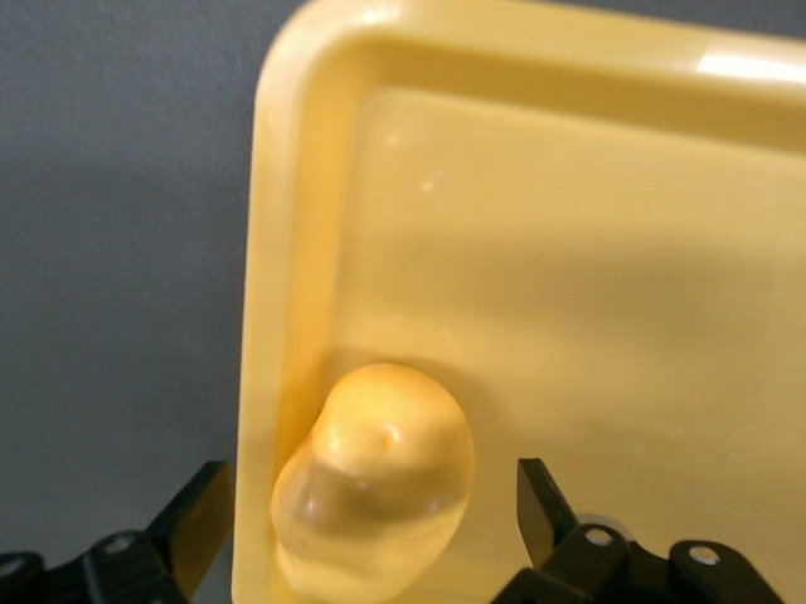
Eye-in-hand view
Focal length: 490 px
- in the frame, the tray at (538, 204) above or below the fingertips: above
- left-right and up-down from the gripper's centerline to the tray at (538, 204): right by 0.056 metres / up by 0.097 metres
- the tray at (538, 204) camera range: 0.170 metres
